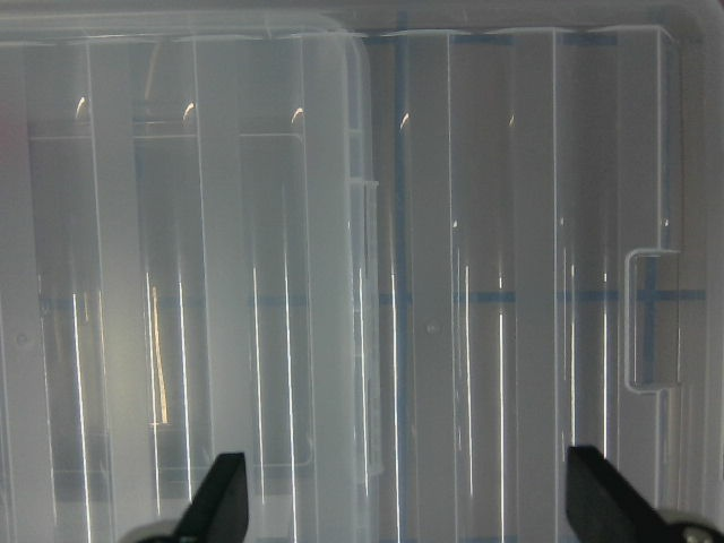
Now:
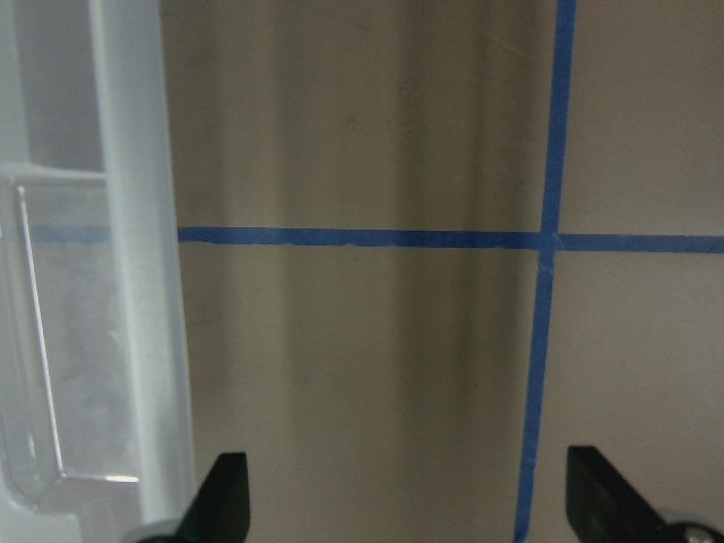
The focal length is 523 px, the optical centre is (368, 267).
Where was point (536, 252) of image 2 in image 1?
[643, 302]
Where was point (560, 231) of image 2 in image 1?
[657, 288]
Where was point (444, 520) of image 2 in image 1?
hidden
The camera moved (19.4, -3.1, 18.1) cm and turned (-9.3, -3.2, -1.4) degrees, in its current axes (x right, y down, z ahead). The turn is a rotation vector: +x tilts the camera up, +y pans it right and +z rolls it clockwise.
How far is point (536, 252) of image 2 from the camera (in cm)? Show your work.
In image 1: (643, 302)
Lens distortion: small
With the camera's turn undone = (643, 302) rotated by (9.3, 3.2, 1.4) degrees = (682, 224)
Shift in x = 682 - 536 = 146 px
Pixels from centre = 682 - 368 = 314 px
Depth = (focal length · move right - pixels from centre · move ahead) / shift = (523 · 19.4 - 314 · 18.1) / 146 = (10146.2 - 5683.4) / 146 = 4462.8 / 146 = 30.6 cm
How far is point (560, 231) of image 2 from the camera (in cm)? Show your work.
In image 1: (657, 288)
Lens distortion: small
With the camera's turn undone = (657, 288) rotated by (9.3, 3.2, 1.4) degrees = (699, 210)
Shift in x = 699 - 560 = 139 px
Pixels from centre = 699 - 368 = 331 px
Depth = (focal length · move right - pixels from centre · move ahead) / shift = (523 · 19.4 - 331 · 18.1) / 139 = (10146.2 - 5991.1) / 139 = 4155.1 / 139 = 29.9 cm
